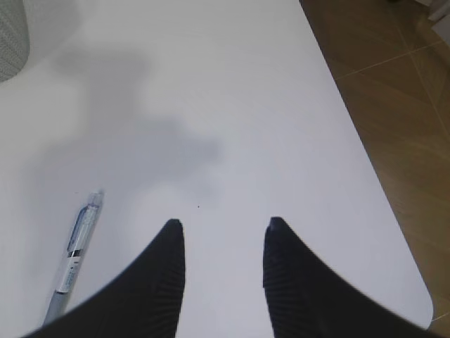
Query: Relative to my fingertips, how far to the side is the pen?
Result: The horizontal offset in the image from the tool tip to the pen is 0.127 m to the left.
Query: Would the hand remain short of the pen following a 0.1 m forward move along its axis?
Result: yes
